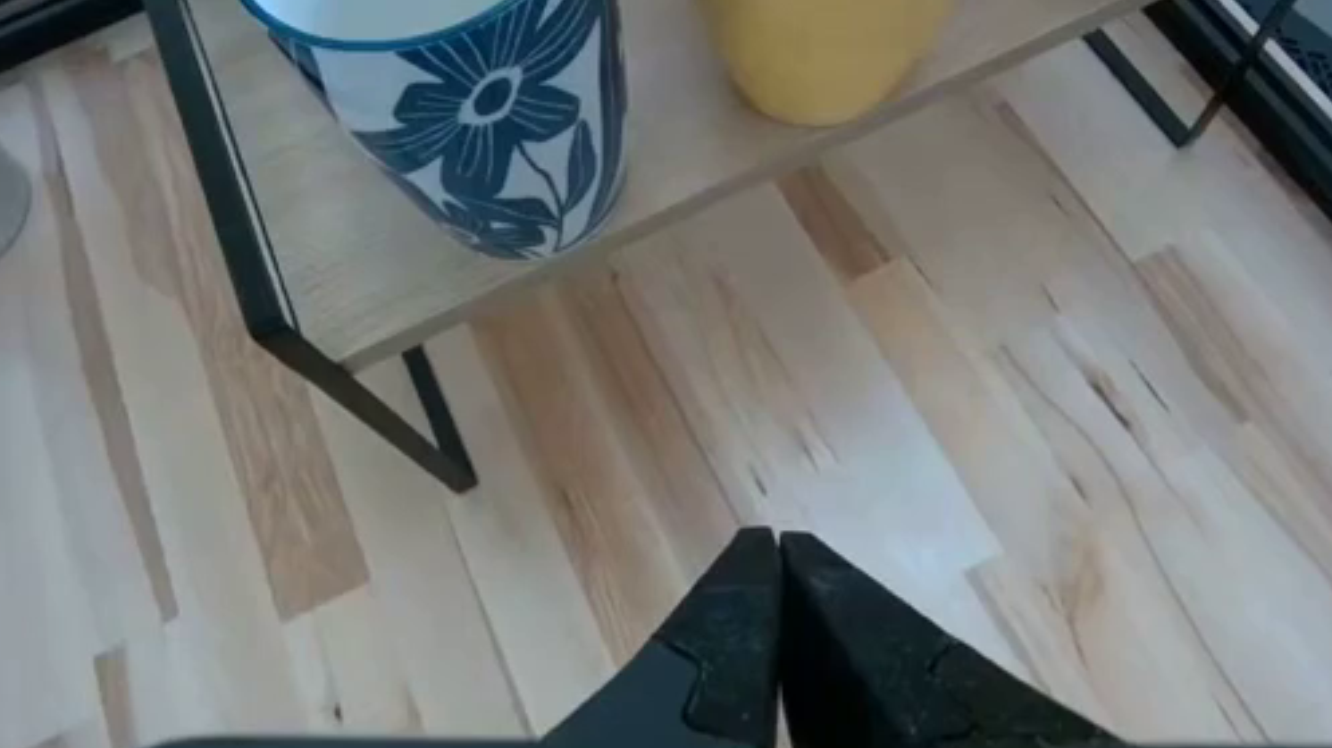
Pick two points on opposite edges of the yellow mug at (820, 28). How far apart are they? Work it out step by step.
Actual size ≈ 7.0 cm
Endpoints: (708, 28), (942, 28)
Apparent size = 942 - 708 = 234 px
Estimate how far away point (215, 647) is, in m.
0.400
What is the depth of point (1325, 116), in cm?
42.7
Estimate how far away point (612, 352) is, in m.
0.434
